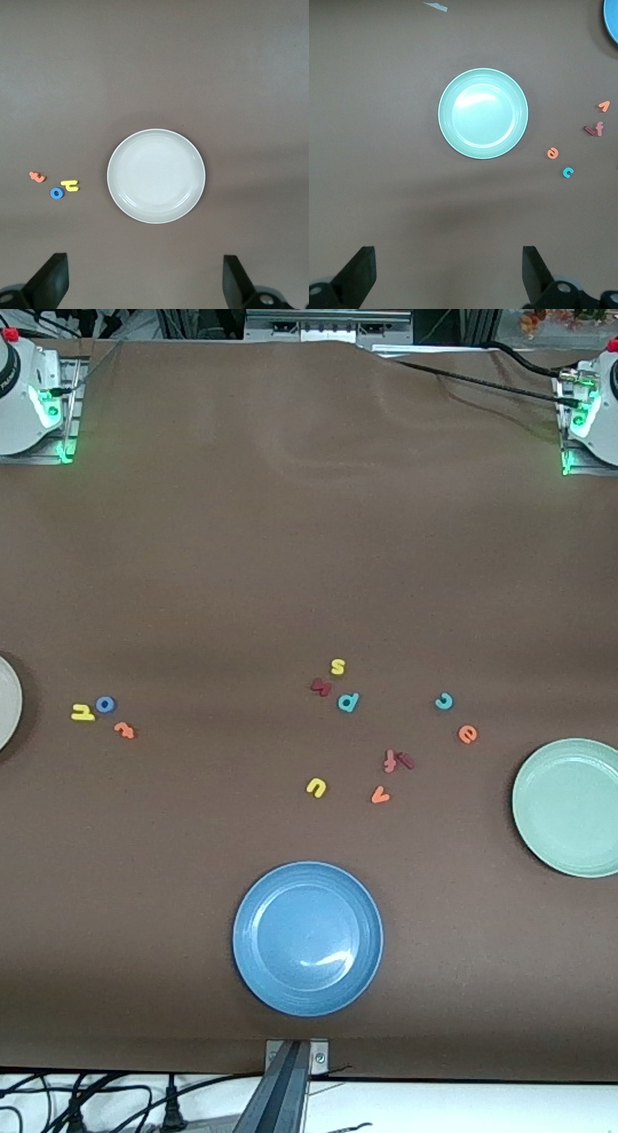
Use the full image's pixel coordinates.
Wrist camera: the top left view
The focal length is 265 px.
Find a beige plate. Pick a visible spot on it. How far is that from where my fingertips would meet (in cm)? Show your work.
Where the fingertips would meet: at (147, 261), depth ≈ 16.4 cm
Beige plate: at (155, 176), depth ≈ 55.4 cm
Forward = object depth − fingertip depth = 55.4 − 16.4 = 39.0 cm
Right of the fingertips ≈ -0.9 cm
Down from the fingertips ≈ -3.6 cm
Total distance = √(forward² + right² + down²) = √(39.0² + (-0.9)² + (-3.6)²) = 39.2 cm
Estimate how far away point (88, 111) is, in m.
0.53
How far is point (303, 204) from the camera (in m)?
0.58
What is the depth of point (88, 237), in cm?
58.3
